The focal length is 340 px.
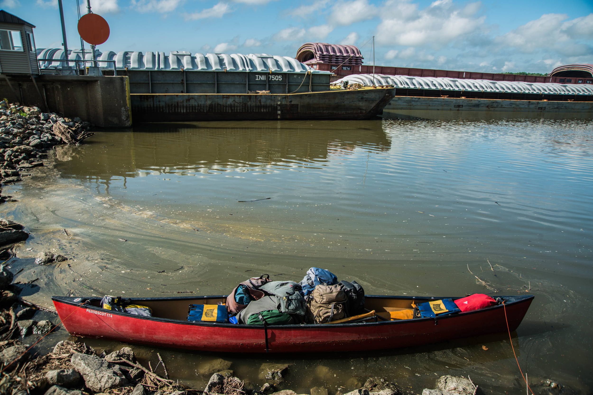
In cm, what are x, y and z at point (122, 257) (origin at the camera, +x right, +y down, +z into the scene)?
(-293, 101, 569)

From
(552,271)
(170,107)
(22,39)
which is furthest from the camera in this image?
(170,107)

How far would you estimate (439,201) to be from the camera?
8.43 meters

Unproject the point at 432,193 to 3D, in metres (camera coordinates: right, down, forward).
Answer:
(3.64, -0.10, 8.99)

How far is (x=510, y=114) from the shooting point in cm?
3759

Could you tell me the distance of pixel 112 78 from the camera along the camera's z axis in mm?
16969

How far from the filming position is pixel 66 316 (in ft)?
12.9

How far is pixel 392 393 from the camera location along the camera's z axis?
334cm

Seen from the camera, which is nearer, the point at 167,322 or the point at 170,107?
the point at 167,322

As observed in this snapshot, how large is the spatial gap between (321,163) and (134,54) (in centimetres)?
1719

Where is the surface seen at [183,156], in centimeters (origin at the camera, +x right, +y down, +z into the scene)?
(-438, -160, 1305)

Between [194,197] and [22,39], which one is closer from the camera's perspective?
[194,197]

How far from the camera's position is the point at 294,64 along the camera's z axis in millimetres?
24719

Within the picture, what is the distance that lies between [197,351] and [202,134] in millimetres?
15139

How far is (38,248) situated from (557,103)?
170ft

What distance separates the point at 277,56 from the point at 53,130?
15.6 m

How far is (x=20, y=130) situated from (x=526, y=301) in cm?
1704

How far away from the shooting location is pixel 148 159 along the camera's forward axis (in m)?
12.3

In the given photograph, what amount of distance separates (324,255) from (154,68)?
2080cm

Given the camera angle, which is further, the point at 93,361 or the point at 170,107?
the point at 170,107

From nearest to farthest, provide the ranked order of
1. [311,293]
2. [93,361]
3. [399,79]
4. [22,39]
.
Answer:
[93,361] < [311,293] < [22,39] < [399,79]

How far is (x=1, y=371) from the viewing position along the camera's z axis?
10.6 feet

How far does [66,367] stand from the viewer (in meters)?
3.42
